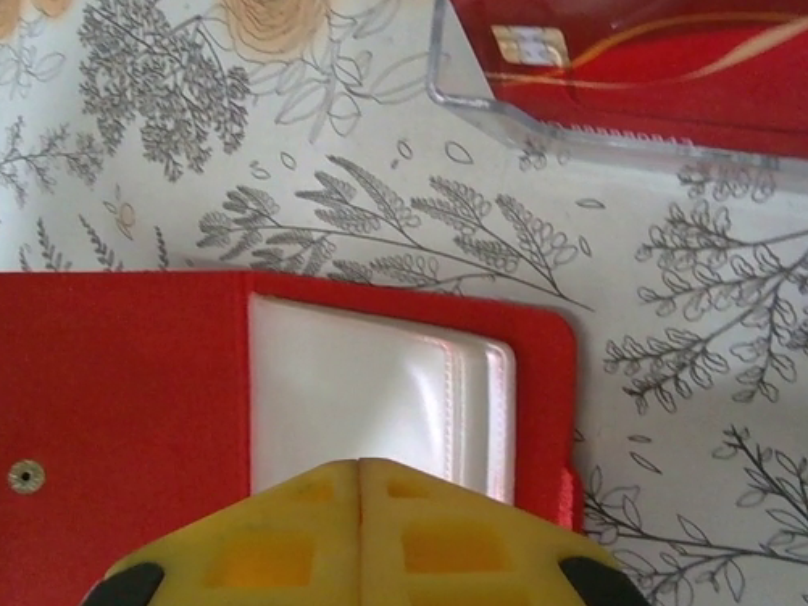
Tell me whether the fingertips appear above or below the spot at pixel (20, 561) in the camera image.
above
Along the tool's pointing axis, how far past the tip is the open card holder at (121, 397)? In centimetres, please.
around 6.1 centimeters
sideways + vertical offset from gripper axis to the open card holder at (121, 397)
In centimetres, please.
left 5.9 centimeters, then down 3.0 centimeters
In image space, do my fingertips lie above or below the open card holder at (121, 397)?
below
